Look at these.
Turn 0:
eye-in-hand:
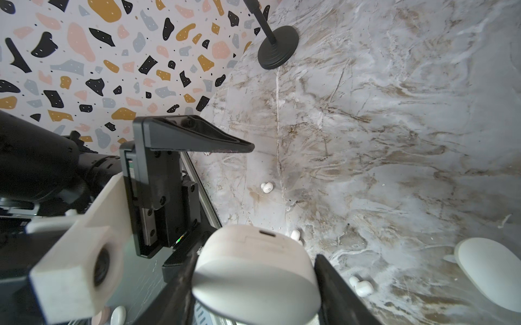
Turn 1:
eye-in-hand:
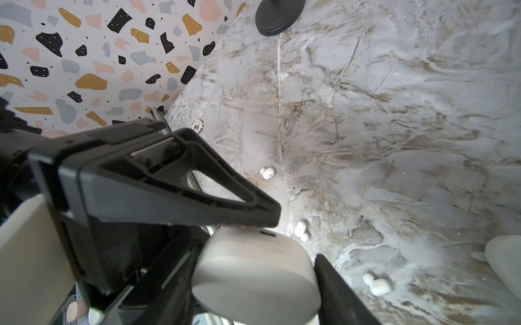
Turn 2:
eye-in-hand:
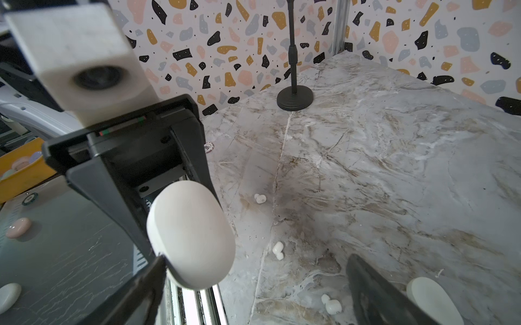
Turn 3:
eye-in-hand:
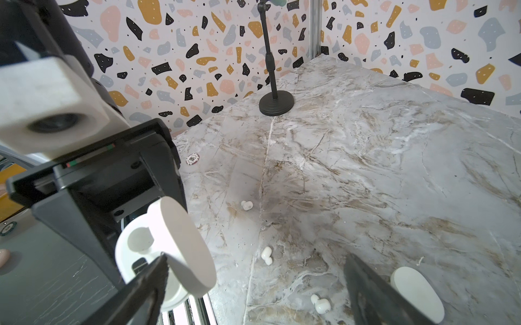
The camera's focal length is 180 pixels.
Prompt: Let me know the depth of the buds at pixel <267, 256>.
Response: 12.5 inches

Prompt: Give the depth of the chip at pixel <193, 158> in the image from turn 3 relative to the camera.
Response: 21.0 inches

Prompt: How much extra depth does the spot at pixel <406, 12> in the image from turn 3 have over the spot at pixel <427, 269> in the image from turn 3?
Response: 8.3 inches

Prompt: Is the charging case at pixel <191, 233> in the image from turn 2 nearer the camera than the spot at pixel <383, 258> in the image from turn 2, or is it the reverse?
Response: The charging case at pixel <191, 233> in the image from turn 2

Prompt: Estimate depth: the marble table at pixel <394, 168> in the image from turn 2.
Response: 15.0 inches

